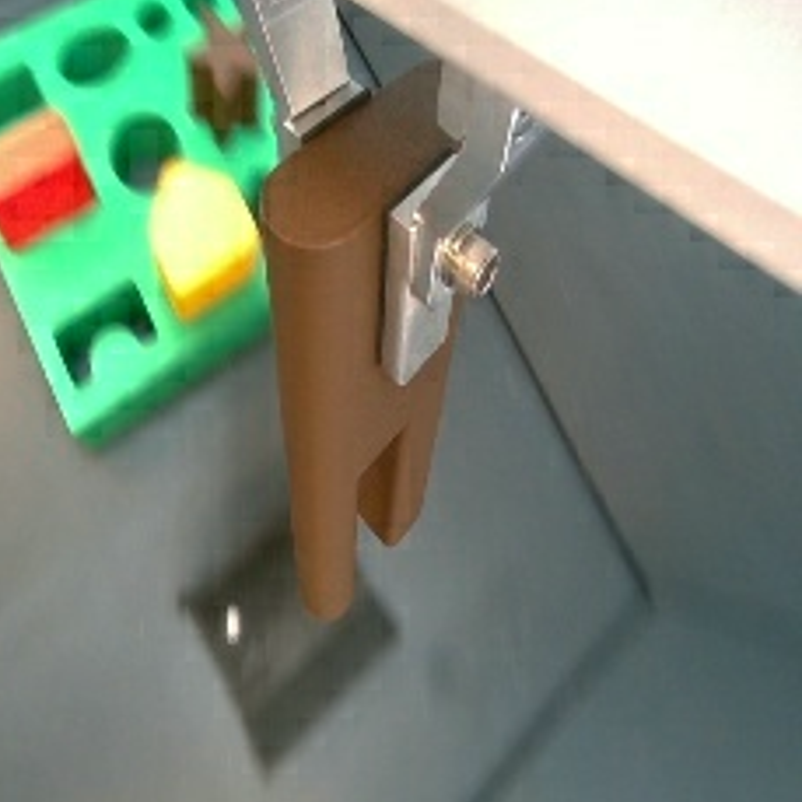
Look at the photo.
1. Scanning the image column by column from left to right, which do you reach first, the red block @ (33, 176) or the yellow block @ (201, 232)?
the red block
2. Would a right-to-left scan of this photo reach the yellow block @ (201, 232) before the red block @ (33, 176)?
yes
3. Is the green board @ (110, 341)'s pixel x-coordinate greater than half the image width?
no
